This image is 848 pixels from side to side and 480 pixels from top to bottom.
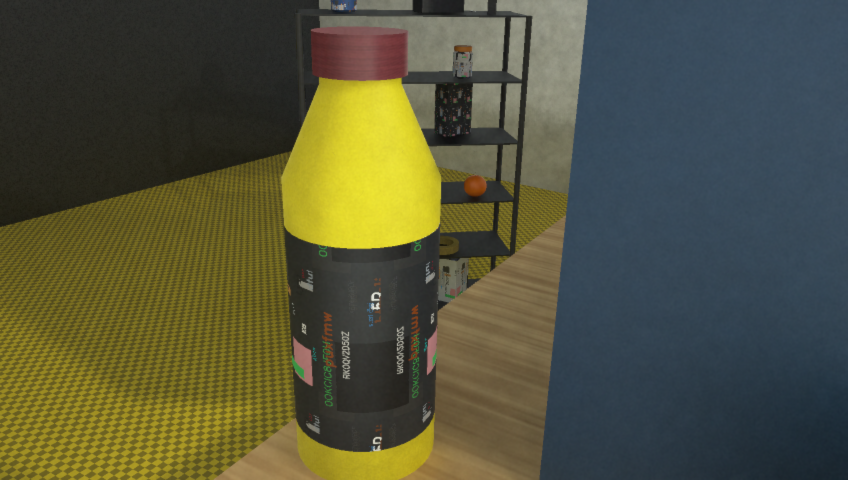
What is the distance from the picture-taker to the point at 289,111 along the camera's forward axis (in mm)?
4162

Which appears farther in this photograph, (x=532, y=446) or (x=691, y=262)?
(x=532, y=446)

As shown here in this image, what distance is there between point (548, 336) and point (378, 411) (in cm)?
13.8

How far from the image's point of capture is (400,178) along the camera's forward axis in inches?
8.20

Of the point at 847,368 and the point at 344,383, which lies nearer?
the point at 847,368

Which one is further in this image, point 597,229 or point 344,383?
point 344,383

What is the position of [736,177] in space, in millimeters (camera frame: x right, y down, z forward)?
(82, -16, 180)

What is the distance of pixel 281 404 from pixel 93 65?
2.13 m

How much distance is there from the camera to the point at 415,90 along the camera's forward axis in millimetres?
3920

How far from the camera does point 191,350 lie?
6.709ft

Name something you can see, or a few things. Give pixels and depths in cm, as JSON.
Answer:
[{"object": "bottle", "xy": [362, 263], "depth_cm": 21.2}]

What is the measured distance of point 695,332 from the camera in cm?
19.8

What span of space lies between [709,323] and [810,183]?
0.05 metres

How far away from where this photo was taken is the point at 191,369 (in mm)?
1949

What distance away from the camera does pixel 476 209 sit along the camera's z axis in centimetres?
328.9

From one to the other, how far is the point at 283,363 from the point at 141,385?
38.4cm

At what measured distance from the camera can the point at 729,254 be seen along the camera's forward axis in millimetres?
187

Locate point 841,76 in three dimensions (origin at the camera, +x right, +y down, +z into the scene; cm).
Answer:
(9.9, -3.9, 16.2)
